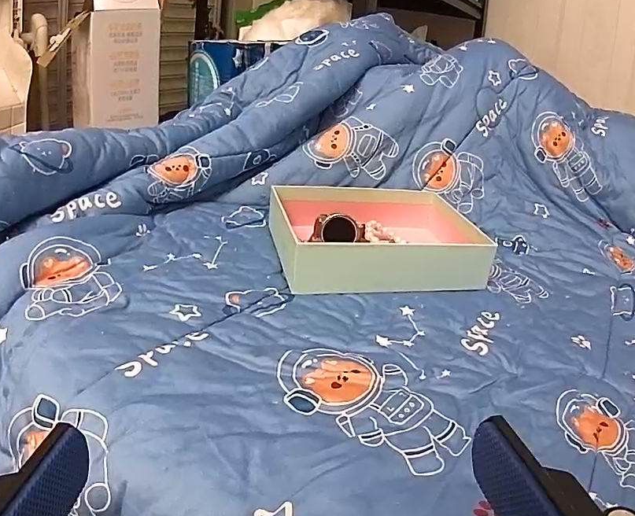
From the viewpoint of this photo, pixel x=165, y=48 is 170.1 cm away.
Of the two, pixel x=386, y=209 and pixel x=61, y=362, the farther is pixel x=386, y=209.
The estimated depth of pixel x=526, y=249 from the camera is 57.4 cm.
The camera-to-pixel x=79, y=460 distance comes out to 9.8 cm.
